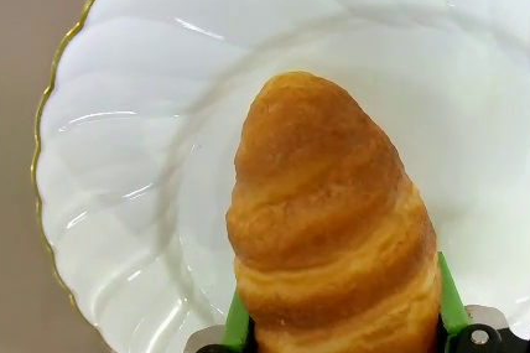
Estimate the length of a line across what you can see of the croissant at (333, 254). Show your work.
True size ≈ 5.4 cm
Edge pixels: (234, 270), (436, 238)
Size in the image = √((436 - 234)² + (270 - 238)²) = 205 px
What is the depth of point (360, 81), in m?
0.12
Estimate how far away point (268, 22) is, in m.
0.10
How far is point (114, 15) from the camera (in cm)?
9.8
